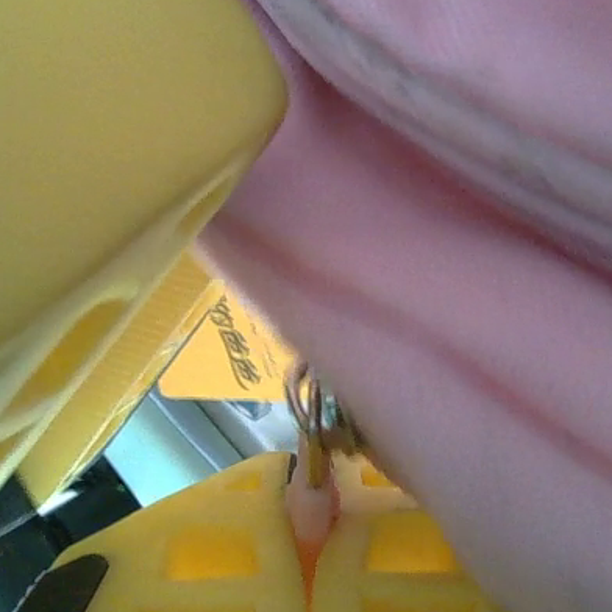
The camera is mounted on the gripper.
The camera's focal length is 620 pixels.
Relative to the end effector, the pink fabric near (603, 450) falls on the right.
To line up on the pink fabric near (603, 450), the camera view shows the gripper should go up.
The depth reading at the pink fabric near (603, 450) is 2.3 inches.
